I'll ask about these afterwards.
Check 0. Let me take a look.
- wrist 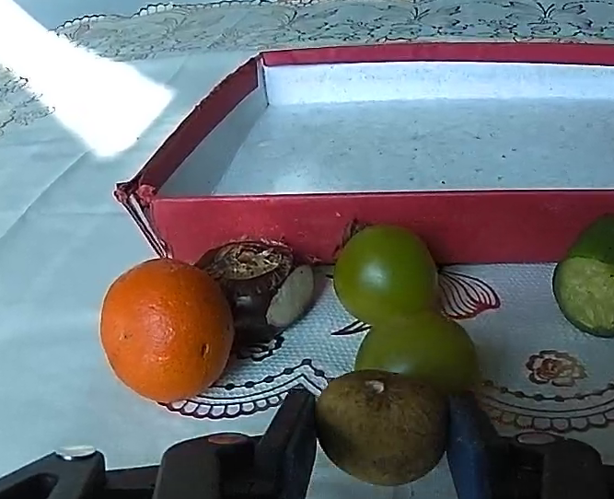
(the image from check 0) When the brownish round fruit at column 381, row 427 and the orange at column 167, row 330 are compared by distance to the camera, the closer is the brownish round fruit.
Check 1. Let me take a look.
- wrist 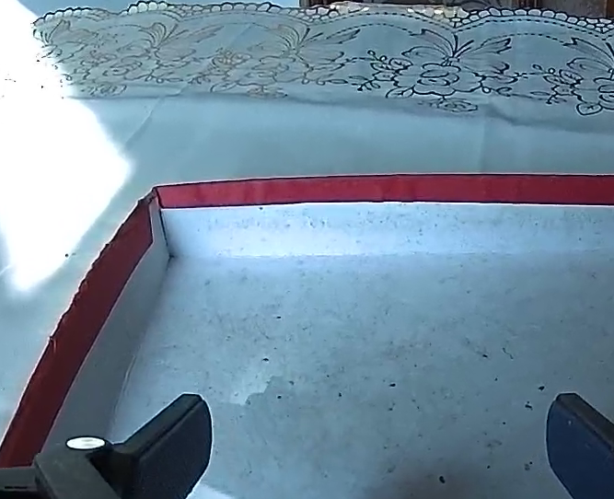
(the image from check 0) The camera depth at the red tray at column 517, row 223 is 233 millimeters.
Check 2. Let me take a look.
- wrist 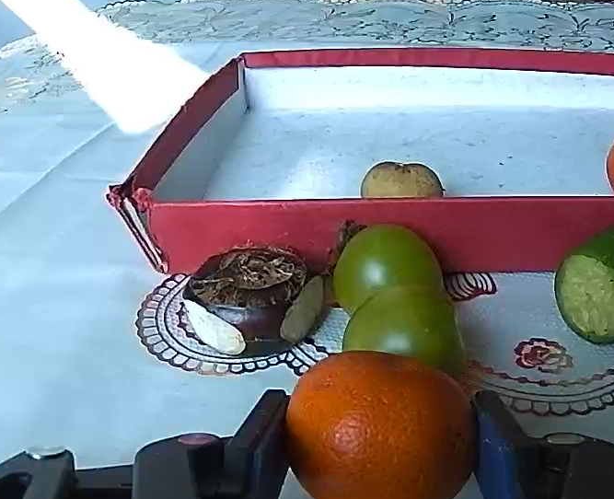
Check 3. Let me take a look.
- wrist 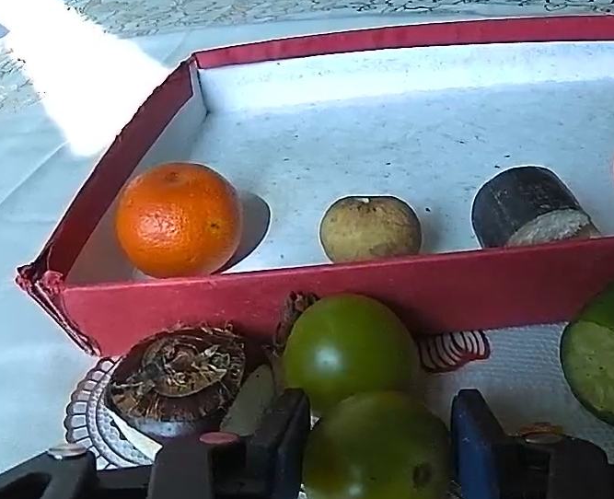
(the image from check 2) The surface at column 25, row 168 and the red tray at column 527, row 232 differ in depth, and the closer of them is the red tray at column 527, row 232.
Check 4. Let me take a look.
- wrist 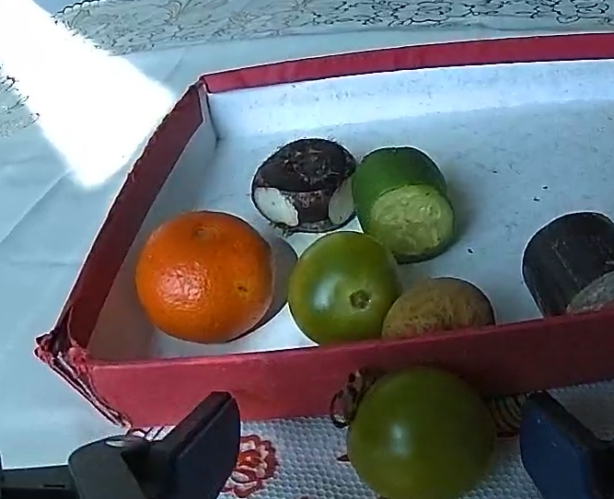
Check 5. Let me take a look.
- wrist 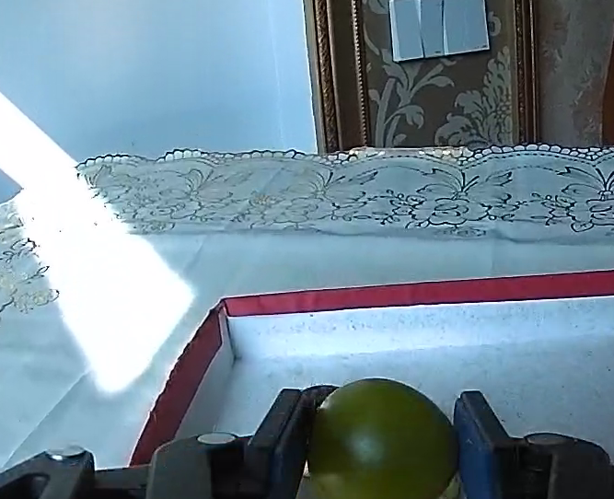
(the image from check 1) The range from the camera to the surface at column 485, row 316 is 248 millimeters.
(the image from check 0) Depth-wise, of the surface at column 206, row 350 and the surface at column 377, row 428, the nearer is the surface at column 377, row 428.
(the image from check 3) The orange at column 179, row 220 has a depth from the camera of 216 millimeters.
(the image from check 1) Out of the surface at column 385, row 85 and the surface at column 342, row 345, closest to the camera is the surface at column 342, row 345.
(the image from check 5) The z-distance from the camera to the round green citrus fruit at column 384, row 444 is 137 millimeters.
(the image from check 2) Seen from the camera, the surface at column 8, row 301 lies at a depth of 245 millimeters.
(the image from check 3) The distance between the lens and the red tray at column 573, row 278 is 175 millimeters.
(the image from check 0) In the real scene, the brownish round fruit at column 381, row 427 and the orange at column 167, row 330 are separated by 78 millimeters, point to point.
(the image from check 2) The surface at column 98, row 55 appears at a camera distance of 566 millimeters.
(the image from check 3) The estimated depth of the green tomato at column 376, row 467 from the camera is 134 millimeters.
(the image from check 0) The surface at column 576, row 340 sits 212 millimeters from the camera.
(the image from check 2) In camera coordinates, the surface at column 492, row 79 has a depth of 382 millimeters.
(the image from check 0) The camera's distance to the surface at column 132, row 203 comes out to 257 millimeters.
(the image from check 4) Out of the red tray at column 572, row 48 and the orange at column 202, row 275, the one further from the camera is the red tray.
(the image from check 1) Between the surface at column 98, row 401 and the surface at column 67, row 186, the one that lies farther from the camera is the surface at column 67, row 186.
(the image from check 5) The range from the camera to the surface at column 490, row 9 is 988 millimeters.
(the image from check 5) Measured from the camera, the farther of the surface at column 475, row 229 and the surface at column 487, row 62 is the surface at column 487, row 62.
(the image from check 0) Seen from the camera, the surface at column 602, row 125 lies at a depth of 346 millimeters.
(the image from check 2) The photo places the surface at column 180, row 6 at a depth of 736 millimeters.
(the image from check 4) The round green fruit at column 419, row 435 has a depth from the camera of 143 millimeters.
